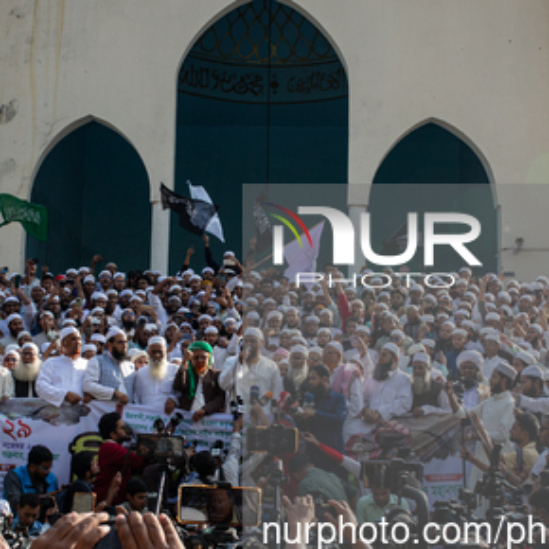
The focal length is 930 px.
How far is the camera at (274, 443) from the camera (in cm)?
493.8
